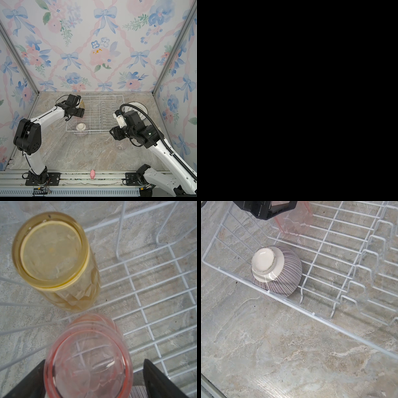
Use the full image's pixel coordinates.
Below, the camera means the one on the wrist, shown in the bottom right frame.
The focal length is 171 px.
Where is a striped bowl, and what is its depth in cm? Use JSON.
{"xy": [277, 274], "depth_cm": 31.7}
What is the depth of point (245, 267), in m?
0.432
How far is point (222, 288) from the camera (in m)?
0.439
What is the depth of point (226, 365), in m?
0.389
